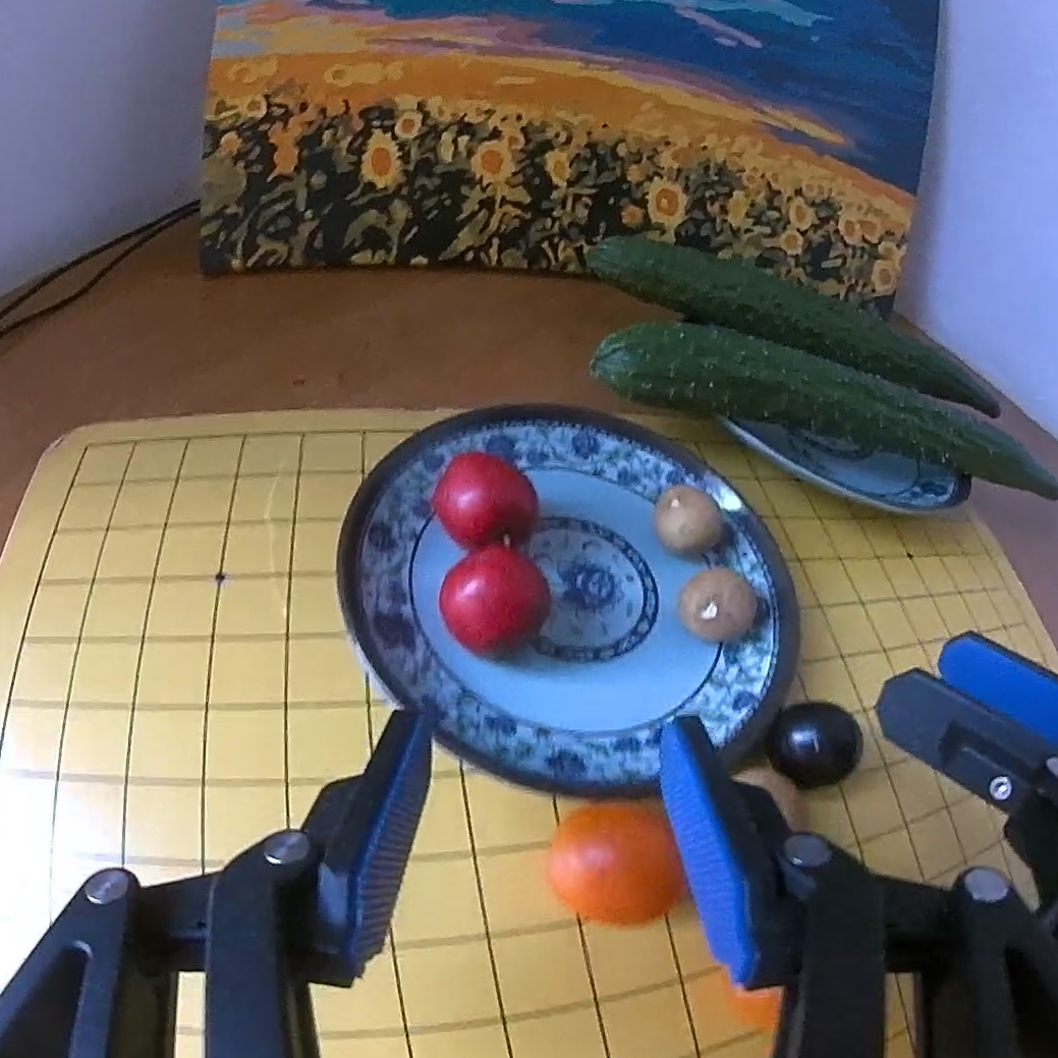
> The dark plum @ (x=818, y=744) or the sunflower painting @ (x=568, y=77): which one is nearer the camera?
The dark plum.
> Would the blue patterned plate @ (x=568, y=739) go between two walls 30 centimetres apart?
Yes
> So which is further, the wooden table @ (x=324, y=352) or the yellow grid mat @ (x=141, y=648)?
The wooden table is more distant.
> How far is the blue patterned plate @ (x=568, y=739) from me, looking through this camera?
The depth is 16.6 centimetres.
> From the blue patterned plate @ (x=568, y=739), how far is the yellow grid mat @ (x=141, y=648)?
I'd say 13.1 centimetres.
